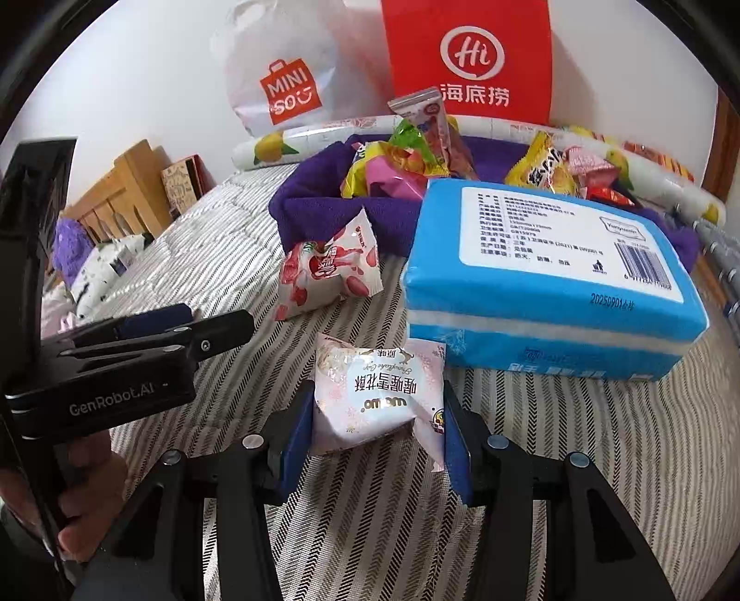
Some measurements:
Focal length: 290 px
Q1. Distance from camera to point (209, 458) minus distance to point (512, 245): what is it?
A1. Around -0.031 meters.

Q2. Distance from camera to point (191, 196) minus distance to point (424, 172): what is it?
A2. Around 0.399 meters.

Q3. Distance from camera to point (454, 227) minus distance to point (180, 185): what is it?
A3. Around -0.485 meters.

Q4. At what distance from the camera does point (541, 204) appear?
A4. Around 0.118 meters.

